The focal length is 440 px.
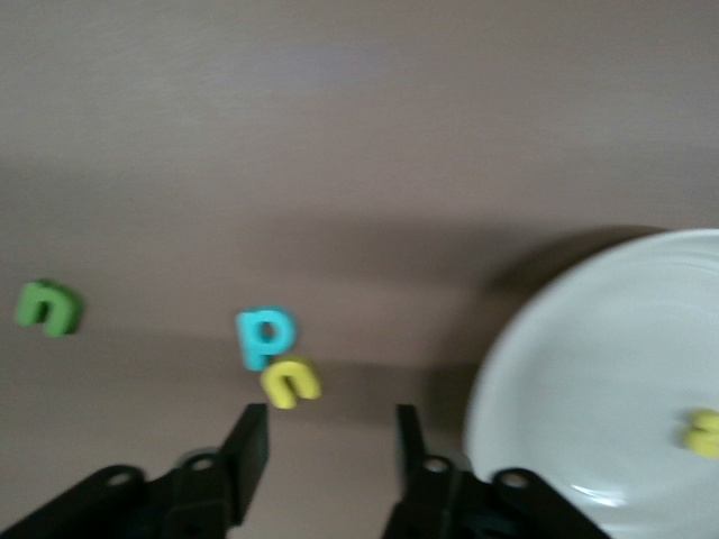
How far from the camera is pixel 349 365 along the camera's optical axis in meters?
0.23

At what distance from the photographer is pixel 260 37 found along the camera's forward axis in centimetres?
19.0

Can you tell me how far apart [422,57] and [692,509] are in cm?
28.1

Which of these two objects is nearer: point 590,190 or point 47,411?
point 590,190

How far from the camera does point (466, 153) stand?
0.662 ft

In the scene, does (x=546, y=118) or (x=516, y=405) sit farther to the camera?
(x=516, y=405)

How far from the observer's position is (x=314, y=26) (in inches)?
7.45

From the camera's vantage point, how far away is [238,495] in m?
0.13

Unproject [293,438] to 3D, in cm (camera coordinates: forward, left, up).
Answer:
(23.7, 3.7, -9.1)

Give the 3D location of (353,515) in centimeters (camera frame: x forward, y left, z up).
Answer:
(24.9, 0.5, -14.1)

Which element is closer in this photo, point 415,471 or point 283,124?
point 415,471

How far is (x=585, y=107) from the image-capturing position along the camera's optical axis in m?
0.20

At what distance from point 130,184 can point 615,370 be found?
257 mm

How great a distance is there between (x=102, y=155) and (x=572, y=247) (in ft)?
0.75

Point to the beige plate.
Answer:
(584, 371)

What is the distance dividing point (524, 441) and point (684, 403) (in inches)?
3.41

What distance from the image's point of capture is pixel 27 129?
198 millimetres

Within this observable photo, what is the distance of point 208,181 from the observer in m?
0.20
